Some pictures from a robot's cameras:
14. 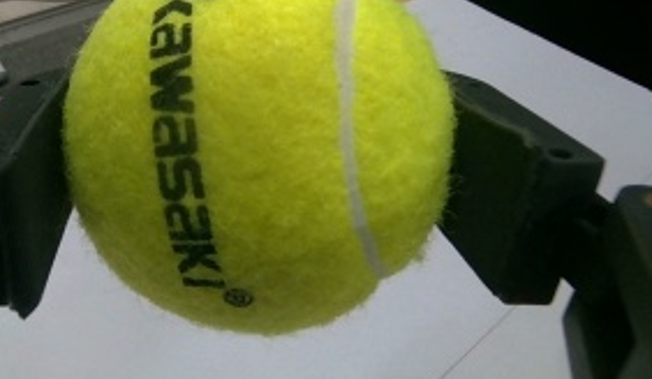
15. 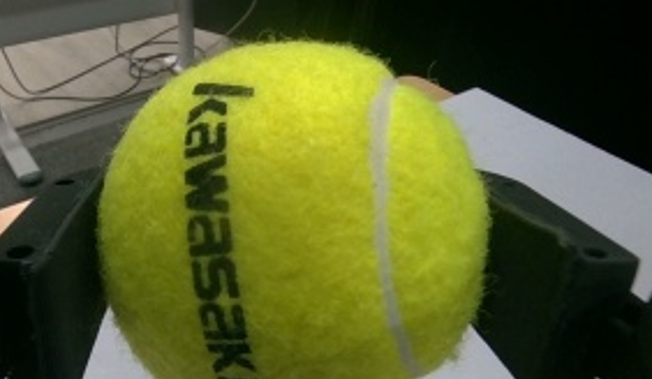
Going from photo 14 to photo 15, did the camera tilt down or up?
up
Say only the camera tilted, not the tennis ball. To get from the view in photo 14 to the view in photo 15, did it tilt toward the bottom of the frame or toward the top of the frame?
toward the top of the frame
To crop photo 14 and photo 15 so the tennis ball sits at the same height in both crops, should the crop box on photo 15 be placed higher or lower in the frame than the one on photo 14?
lower
